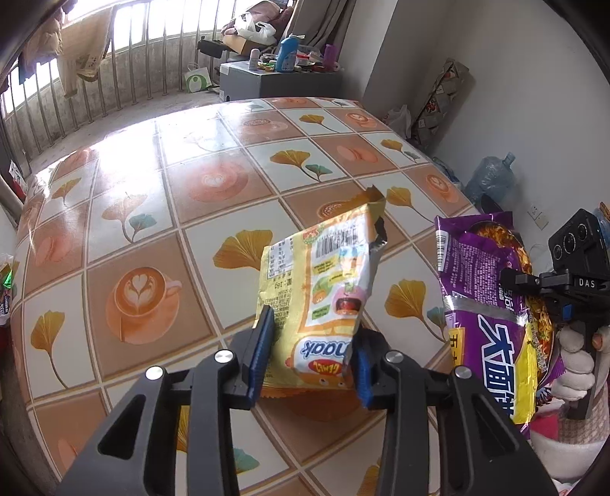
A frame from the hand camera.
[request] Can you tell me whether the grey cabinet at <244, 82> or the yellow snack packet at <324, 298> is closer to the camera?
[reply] the yellow snack packet
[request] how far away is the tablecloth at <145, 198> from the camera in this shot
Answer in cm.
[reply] About 18.9 cm from the camera.
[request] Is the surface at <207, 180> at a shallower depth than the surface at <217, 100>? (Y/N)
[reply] Y
